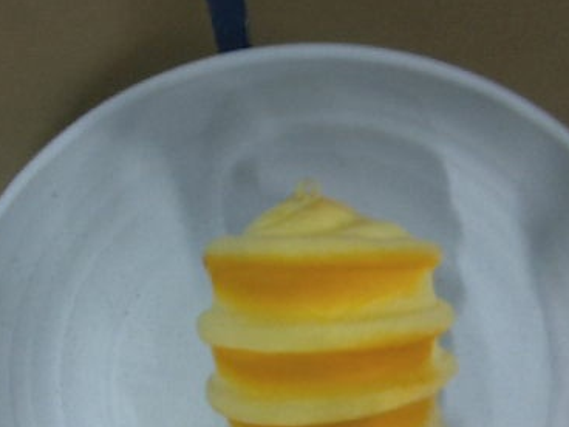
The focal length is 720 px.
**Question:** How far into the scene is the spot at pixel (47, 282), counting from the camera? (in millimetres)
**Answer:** 195 mm

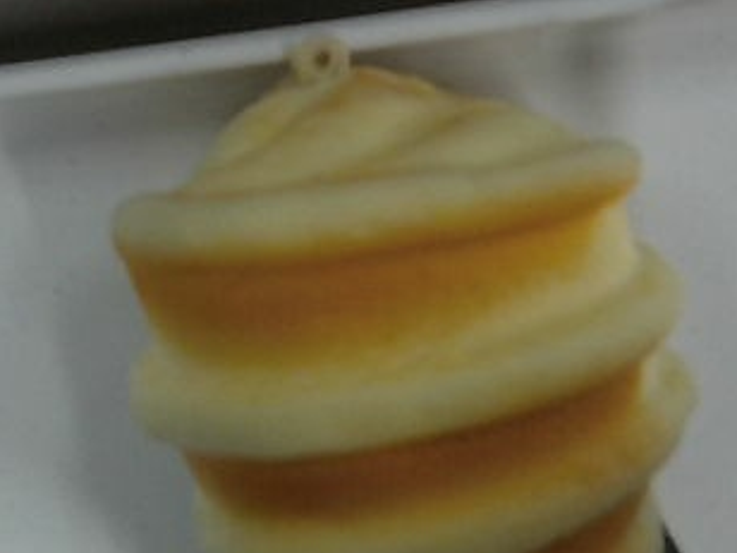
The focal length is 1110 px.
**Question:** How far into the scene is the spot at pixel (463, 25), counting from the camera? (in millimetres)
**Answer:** 131 mm

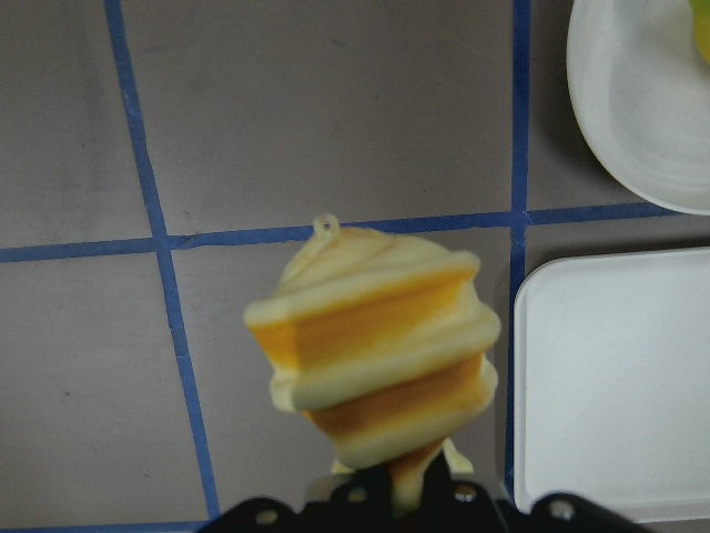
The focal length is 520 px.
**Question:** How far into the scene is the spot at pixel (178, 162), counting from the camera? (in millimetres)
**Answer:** 330 mm

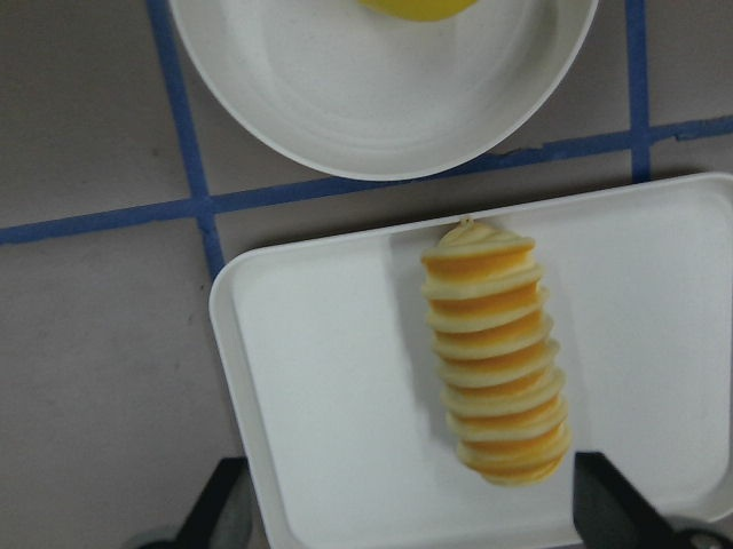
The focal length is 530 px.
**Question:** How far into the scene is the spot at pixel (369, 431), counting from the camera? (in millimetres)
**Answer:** 330 mm

